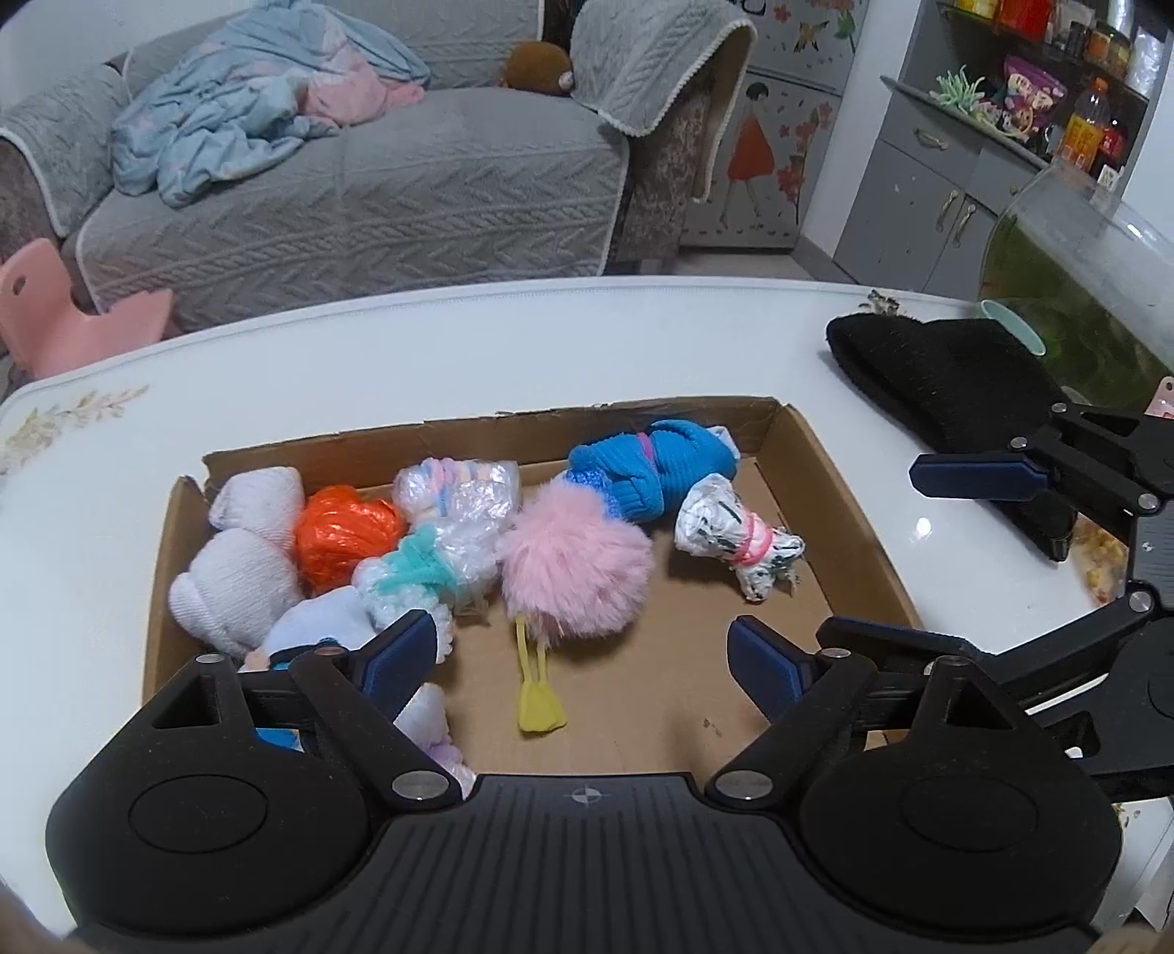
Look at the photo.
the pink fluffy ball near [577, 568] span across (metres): 0.062
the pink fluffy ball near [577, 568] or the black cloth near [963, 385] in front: pink fluffy ball
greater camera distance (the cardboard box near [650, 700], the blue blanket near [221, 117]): blue blanket
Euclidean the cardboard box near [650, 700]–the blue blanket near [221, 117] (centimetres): 122.3
